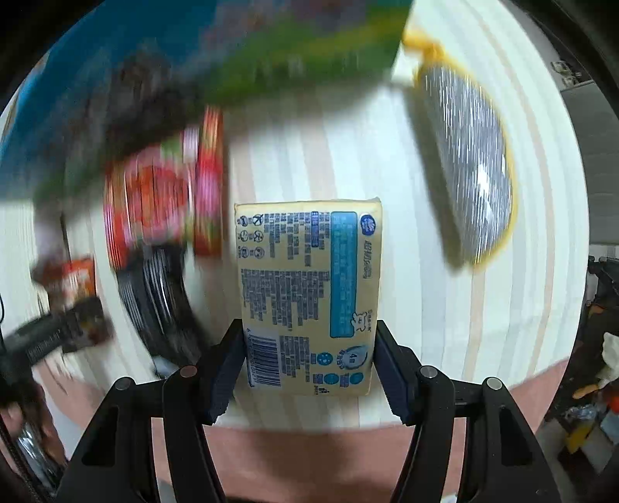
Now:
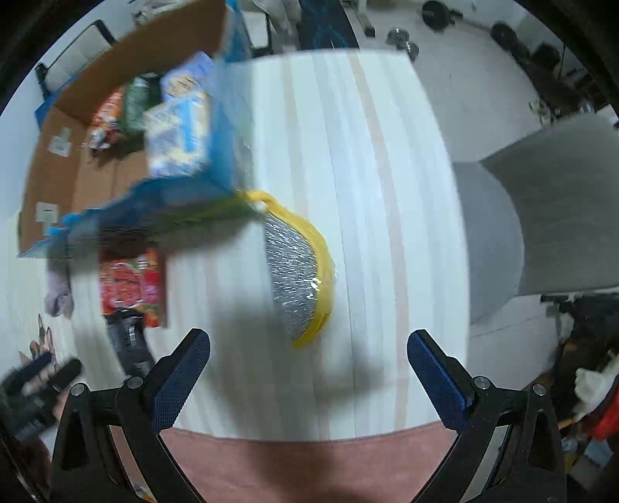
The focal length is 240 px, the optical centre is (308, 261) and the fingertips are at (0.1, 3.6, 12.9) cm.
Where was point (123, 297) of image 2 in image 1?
[147, 220]
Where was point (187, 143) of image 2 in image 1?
out of view
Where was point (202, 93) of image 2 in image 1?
out of view
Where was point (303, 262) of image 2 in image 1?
[493, 144]
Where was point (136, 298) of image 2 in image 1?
[173, 213]
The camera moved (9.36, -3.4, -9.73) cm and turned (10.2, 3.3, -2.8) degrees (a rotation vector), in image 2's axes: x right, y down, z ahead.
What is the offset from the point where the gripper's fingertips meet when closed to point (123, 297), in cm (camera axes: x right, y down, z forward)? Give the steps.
In image 1: (147, 220)
Lens distortion: too large to triangulate
Depth ≈ 19.5 cm
Right of the camera ≈ -19.7 cm
Down from the camera ≈ 3.8 cm
Offset = (right, down, depth) - fingertips = (-19.7, 3.8, 19.5) - (0.1, 3.6, 12.9) = (-19.8, 0.2, 6.6) cm
Between the fingers? no
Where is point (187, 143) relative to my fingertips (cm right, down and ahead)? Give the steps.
In image 1: out of view, so can't triangulate
Depth ≈ 15.8 cm
Right of the camera ≈ -9.8 cm
Down from the camera ≈ -9.5 cm
Offset = (right, down, depth) - fingertips = (-9.8, -9.5, 15.8) - (0.1, 3.6, 12.9) = (-9.9, -13.1, 2.9) cm
Between the fingers? no
